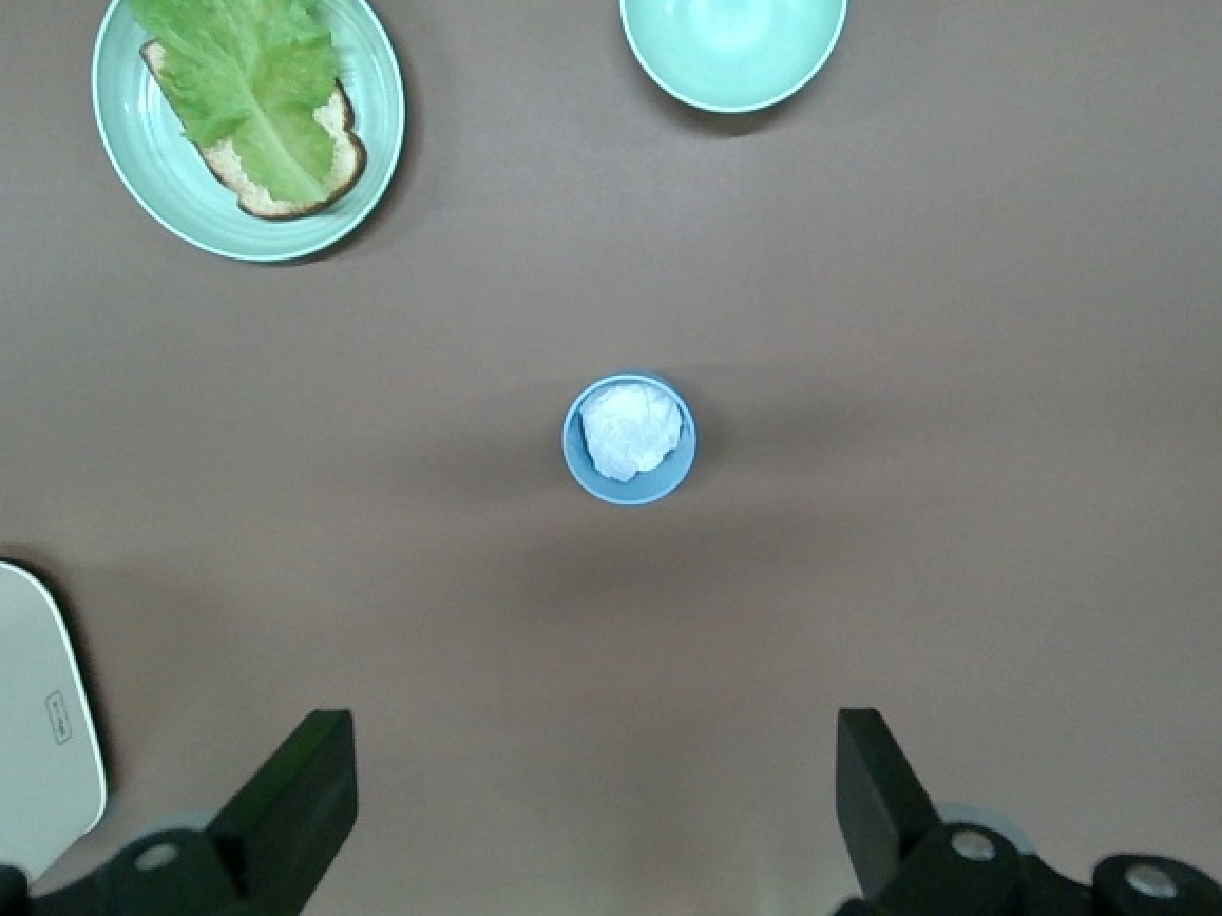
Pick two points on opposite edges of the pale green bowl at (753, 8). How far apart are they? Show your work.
Actual size ~ 13.5 cm
Edge pixels: (621, 8), (845, 8)
Size in pixels = 845 - 621 = 224 px
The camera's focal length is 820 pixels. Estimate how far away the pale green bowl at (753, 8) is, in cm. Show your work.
Depth = focal length * actual size / size in pixels = 820 * 13.5 / 224 = 49.4 cm
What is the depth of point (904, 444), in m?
0.588
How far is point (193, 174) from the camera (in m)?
0.544
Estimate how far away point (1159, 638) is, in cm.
61.6
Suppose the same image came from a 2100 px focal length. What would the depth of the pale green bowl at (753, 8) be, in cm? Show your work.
Depth = focal length * actual size / size in pixels = 2100 * 13.5 / 224 = 126.6 cm
